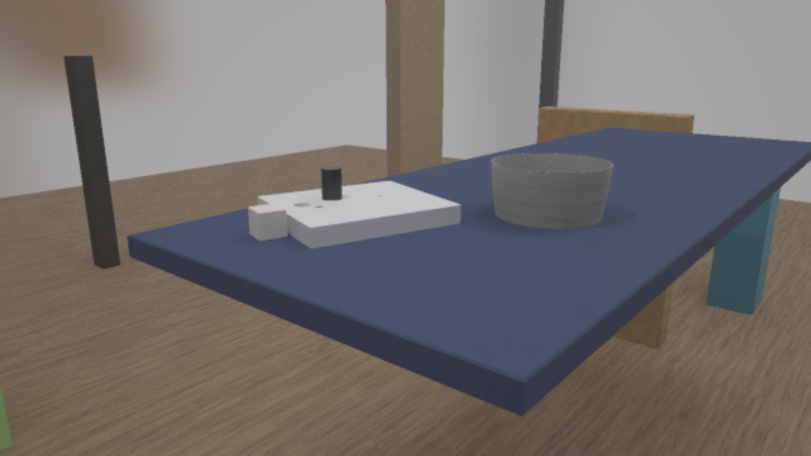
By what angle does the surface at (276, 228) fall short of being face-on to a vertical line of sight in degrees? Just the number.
90
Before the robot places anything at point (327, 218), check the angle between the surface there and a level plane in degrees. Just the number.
1
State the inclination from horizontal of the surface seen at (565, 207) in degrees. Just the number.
83
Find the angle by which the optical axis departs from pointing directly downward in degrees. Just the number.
74
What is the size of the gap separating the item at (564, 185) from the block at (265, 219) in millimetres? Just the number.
280
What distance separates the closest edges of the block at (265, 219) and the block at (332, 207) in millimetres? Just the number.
6
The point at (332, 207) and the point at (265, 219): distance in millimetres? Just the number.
97
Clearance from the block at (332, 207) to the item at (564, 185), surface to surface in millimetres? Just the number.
57
